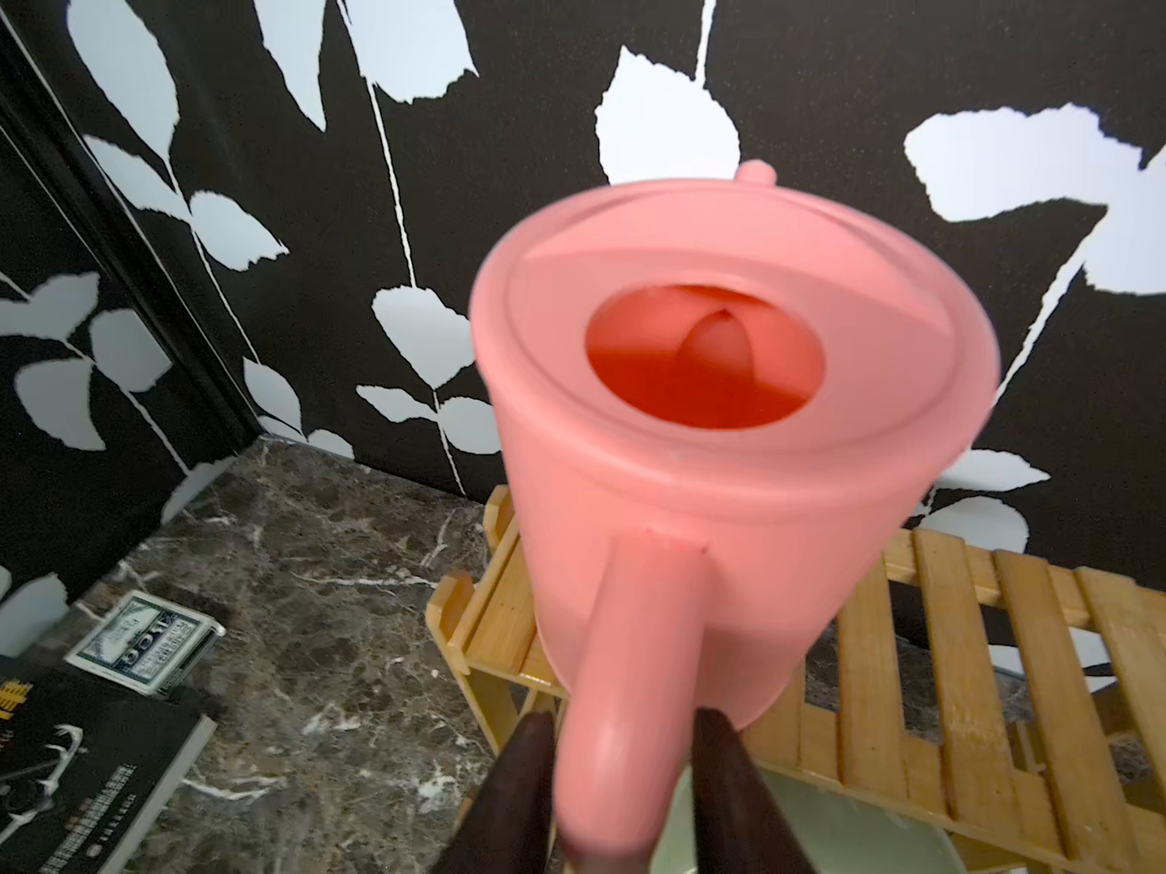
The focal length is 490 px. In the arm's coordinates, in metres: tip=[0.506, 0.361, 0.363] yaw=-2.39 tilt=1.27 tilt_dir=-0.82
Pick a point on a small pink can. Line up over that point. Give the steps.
Small pink can: at (712, 454)
Spot straight below the gripper: (619, 728)
Error right in the picture ≈ 0.012 m
Error up in the picture ≈ 0.014 m
Picture right, in the arm's axes = (cos(yaw), sin(yaw)) = (cos(-2.39), sin(-2.39)) = (-0.731, -0.683)
Picture up, in the arm's axes = (-sin(yaw), cos(yaw)) = (0.683, -0.731)
Move = error right * picture right + error up * picture up = 0.012 * (-0.731, -0.683) + 0.014 * (0.683, -0.731) = (0.001, -0.018) m
Target = tip + move = (0.506, 0.361) + (0.001, -0.018) = (0.507, 0.343) m
Length of the move = sqrt(0.001^2 + (-0.018)^2) = 0.018 m
Already lined up (within 0.02 m)? 0.018 < 0.02, so yes
